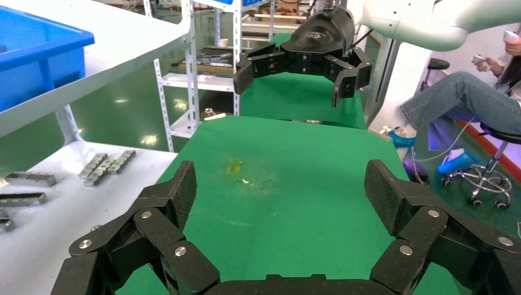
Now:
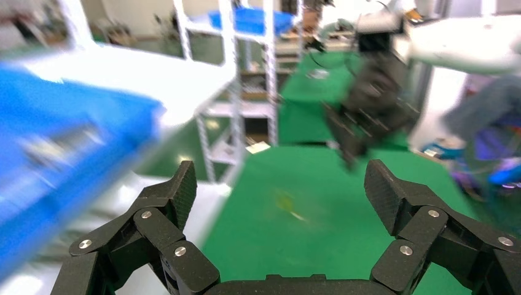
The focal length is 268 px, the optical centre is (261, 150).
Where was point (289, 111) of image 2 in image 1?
[252, 84]
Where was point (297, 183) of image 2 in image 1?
[250, 151]
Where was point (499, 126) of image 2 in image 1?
[448, 120]
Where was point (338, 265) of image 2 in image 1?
[280, 227]
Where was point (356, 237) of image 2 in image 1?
[301, 202]
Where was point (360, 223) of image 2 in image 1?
[307, 190]
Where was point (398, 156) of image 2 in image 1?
[351, 132]
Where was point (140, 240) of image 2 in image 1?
on the gripper
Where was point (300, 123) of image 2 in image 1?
[264, 100]
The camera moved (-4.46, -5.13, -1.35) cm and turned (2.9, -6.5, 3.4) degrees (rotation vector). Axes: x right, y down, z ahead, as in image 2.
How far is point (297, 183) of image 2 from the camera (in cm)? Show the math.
Same point in image 1: (250, 151)
Lens distortion: small
With the camera's turn undone = (250, 151) rotated by (-2.9, 6.5, -3.4) degrees = (281, 164)
Disparity in y = 164 − 183 = -19 px
Pixels from centre = 164 − 150 = 14 px
Depth = (focal length × move down − pixels from centre × move ahead) / disparity = (268 × (-5.13) − 14 × (-1.35)) / (-19) = (-1374.84 − (-18.9)) / (-19) = -1355.94 / (-19) = 71.4 cm
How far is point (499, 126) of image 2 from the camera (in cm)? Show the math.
Same point in image 1: (448, 120)
Lens distortion: small
With the camera's turn undone = (448, 120) rotated by (-2.9, 6.5, -3.4) degrees = (494, 119)
Disparity in y = 119 − 126 = -7 px, too small to triangulate
Depth by eye ≈ 163.8 cm
